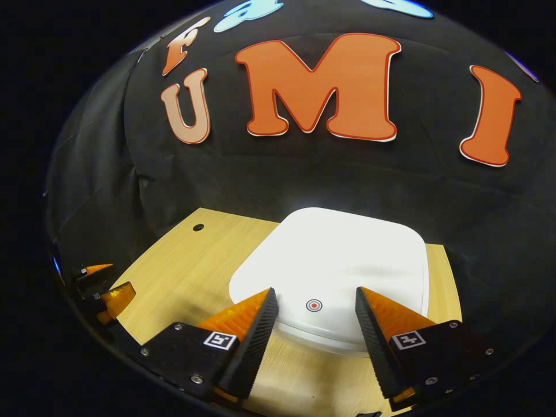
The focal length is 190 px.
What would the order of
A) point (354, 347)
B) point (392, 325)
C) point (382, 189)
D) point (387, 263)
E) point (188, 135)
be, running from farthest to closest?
point (188, 135)
point (382, 189)
point (387, 263)
point (354, 347)
point (392, 325)

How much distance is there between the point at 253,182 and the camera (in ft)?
1.92

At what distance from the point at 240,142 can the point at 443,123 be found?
498mm

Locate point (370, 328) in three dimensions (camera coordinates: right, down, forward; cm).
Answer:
(5.1, 8.2, 7.8)

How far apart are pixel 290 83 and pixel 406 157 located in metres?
0.31

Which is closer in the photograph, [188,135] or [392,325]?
[392,325]

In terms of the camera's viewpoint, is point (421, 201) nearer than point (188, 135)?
Yes

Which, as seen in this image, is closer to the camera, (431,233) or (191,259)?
(431,233)

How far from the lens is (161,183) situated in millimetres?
726

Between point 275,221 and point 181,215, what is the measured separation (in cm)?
51.3

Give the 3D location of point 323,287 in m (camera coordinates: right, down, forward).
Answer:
(0.043, 0.090, 0.166)

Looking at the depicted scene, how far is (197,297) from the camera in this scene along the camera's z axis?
0.46m

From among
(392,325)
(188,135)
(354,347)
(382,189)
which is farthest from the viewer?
(188,135)

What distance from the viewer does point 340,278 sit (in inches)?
6.80

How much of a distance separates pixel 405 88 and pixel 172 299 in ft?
2.82

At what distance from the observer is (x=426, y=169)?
0.30 meters

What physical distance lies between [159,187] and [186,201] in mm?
174

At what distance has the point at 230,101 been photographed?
0.39 metres

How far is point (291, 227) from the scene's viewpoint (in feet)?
0.85

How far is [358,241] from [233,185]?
1.707ft

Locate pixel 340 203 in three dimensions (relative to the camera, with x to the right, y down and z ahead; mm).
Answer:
(173, -16, 491)

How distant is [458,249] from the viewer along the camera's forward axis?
14.70 inches

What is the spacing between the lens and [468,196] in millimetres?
271
